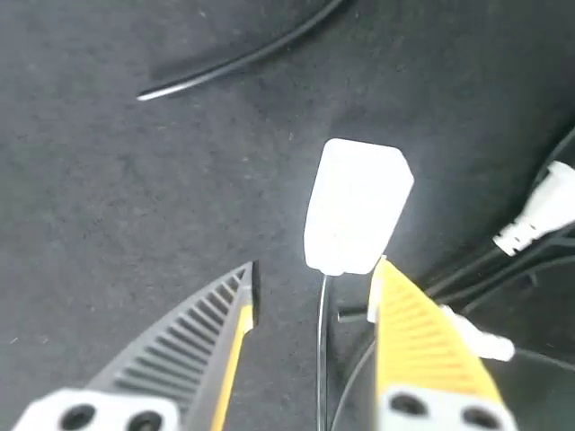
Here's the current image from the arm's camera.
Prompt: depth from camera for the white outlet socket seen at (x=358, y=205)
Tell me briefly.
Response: About 13.8 cm from the camera.

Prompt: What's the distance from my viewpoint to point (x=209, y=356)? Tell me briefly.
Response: Approximately 9.0 cm.

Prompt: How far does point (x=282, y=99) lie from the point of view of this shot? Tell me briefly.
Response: Its depth is about 14.5 cm.

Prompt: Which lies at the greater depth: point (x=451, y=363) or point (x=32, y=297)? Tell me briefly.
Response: It would be point (x=32, y=297).

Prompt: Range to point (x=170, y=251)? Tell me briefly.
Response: It's about 17.5 cm away.

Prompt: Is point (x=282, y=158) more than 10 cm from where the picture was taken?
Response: yes

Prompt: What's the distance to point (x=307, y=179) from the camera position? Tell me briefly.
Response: Depth: 16.0 cm.

